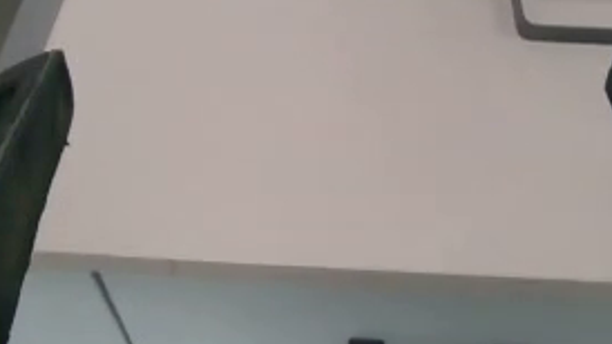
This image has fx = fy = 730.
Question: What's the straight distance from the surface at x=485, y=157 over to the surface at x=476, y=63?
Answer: 2.2 in

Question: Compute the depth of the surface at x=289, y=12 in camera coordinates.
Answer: 14.4 in

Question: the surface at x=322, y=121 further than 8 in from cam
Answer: yes

